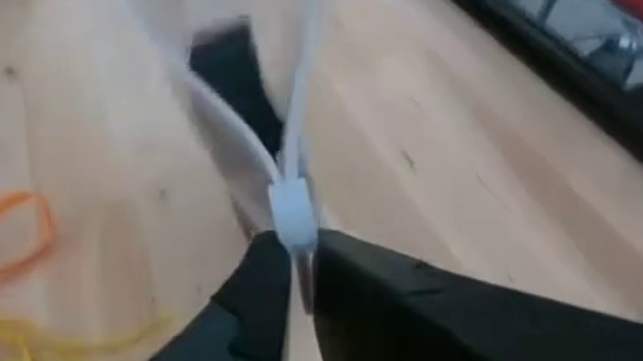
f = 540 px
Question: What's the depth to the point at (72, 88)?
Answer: roughly 28.7 centimeters

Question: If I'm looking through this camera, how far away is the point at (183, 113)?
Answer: roughly 28.8 centimeters

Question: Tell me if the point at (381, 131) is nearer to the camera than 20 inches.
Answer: yes

